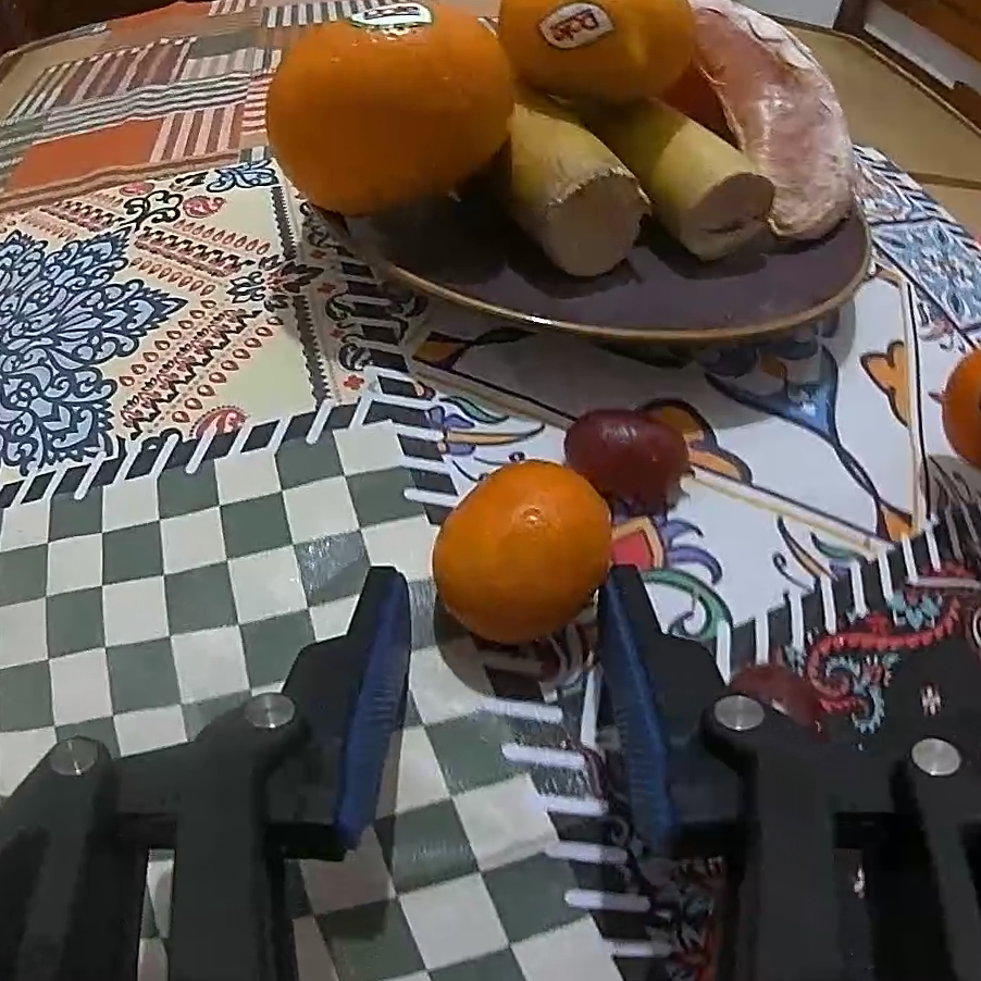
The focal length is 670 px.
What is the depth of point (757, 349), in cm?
19.3
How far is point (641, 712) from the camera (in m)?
0.083
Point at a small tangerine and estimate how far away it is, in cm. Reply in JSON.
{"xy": [522, 550], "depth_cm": 10.8}
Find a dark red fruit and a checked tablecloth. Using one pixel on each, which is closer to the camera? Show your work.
Dark red fruit: at (625, 452), depth ~ 14.5 cm
Checked tablecloth: at (71, 586), depth ~ 12.1 cm
Compare the depths: 12.1 < 14.5
Closer: checked tablecloth
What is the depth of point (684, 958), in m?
0.085
